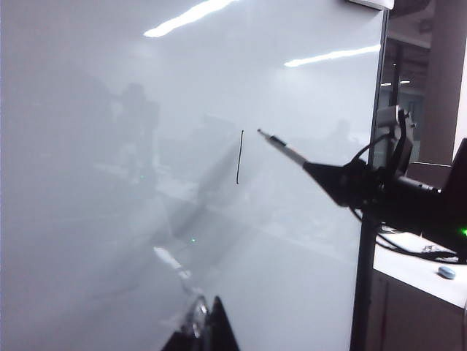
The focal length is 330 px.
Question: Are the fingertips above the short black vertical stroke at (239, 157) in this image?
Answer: no

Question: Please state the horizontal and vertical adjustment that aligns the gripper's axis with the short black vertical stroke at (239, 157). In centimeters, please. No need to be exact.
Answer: right by 1 centimeter / down by 15 centimeters

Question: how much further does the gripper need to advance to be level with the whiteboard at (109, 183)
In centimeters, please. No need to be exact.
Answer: about 29 centimeters

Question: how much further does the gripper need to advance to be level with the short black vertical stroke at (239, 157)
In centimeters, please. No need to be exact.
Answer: about 40 centimeters

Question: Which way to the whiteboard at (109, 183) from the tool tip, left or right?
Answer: left

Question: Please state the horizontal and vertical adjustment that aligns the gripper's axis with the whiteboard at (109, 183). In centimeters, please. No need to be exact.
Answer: left by 16 centimeters; down by 13 centimeters

